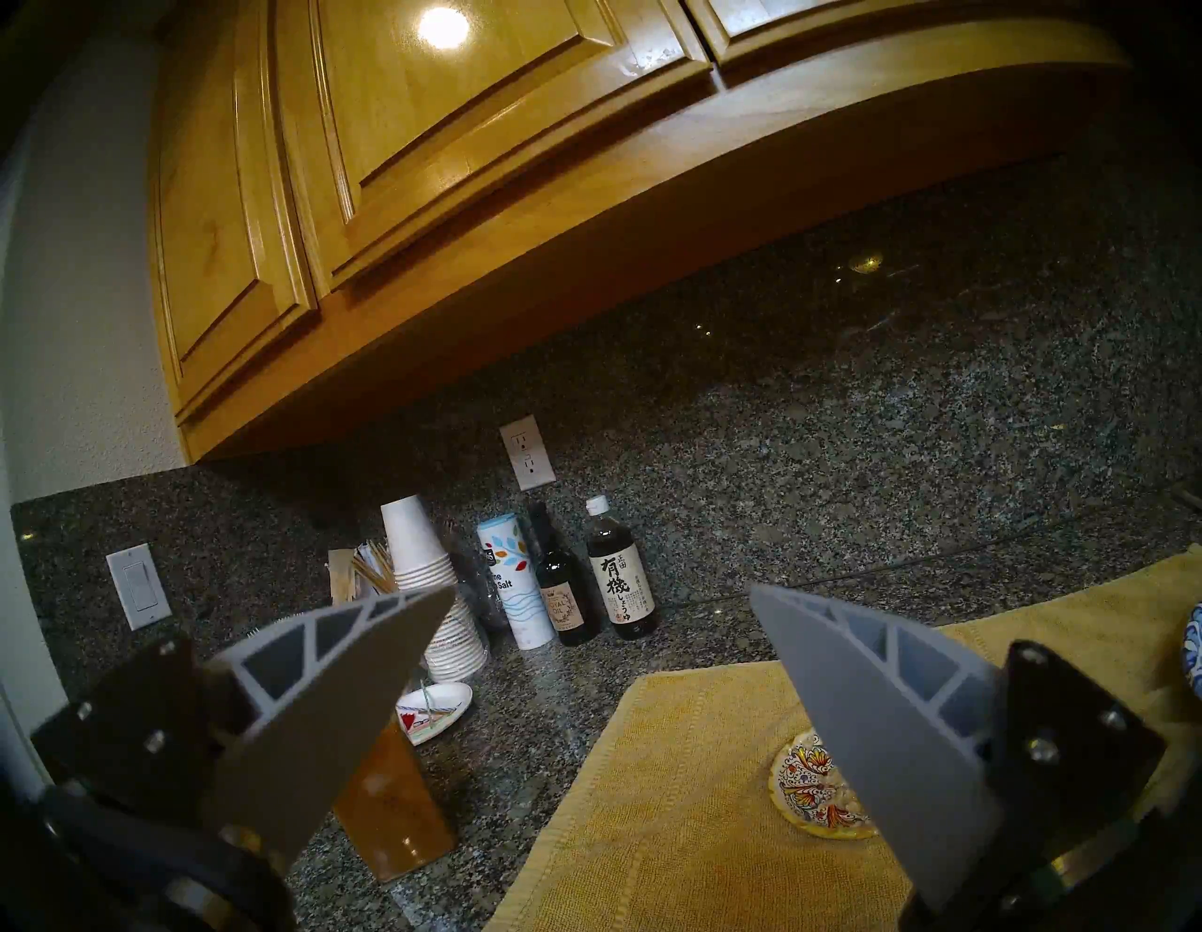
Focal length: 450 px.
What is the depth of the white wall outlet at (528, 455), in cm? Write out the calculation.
Actual size ≈ 11.1 cm
Edges: (516, 421), (539, 485)
Size in pixels = sqrt((539 - 516)^2 + (485 - 421)^2) = 68 px
Depth = focal length * actual size / size in pixels = 450 * 11.1 / 68 = 73.5 cm
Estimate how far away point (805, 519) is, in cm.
60.5
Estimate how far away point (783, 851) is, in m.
0.242
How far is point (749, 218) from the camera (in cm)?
45.9
